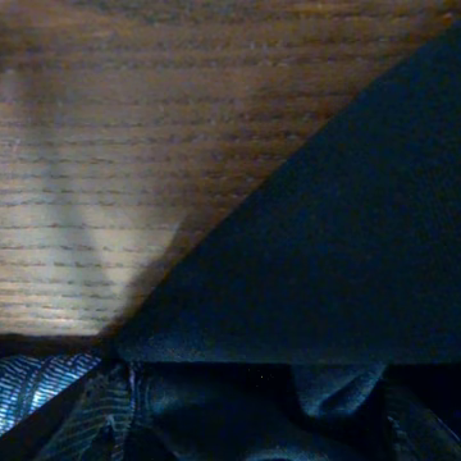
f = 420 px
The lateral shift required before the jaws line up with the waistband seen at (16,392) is 5.1 cm left.
